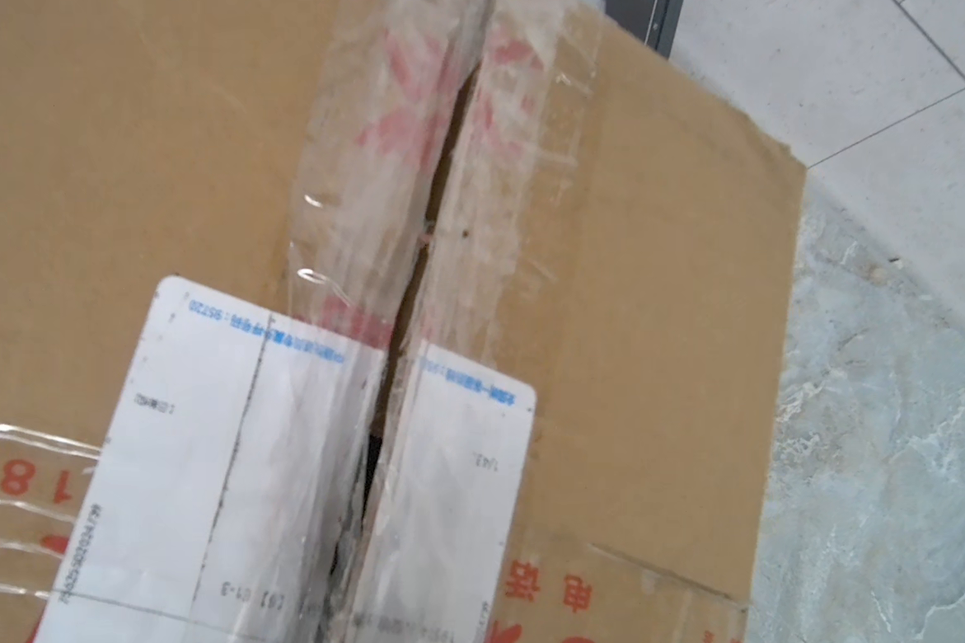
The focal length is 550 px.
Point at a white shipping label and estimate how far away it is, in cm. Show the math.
Pixel: (168, 640)
Edge pixels: (64, 556), (307, 642)
Apparent size = sqrt((307 - 64)^2 + (642 - 556)^2) = 258 px
Actual size: about 4.4 cm
Distance from the camera = focal length * actual size / apparent size = 550 * 4.4 / 258 = 9.4 cm
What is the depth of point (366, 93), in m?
0.12
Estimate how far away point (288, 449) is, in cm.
10.6
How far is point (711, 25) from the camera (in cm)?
31.7
